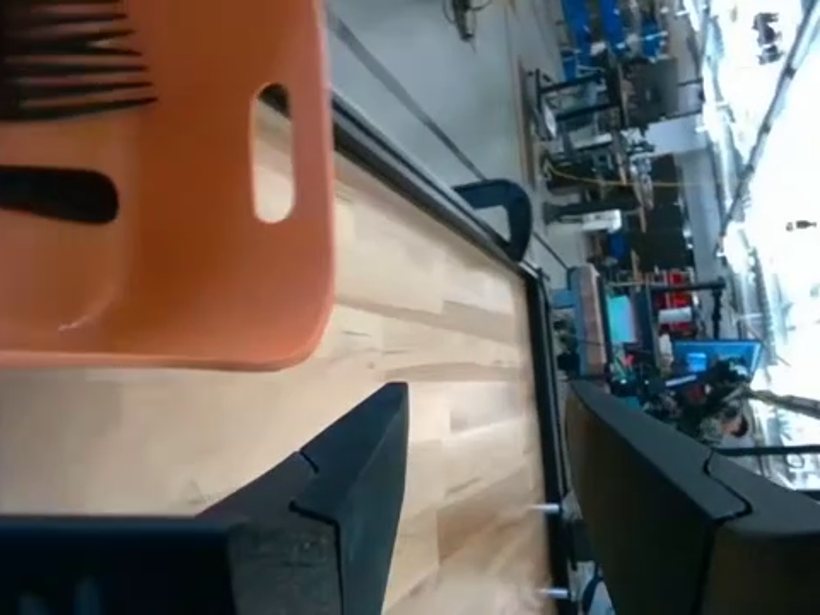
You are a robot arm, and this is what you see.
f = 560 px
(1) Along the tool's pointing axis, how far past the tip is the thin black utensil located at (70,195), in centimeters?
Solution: 7.8
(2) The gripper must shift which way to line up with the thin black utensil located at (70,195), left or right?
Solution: left
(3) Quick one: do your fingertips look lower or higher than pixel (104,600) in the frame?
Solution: higher
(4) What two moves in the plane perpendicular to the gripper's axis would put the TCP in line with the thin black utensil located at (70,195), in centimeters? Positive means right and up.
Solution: -12.8, 3.1
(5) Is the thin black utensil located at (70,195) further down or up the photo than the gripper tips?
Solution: up
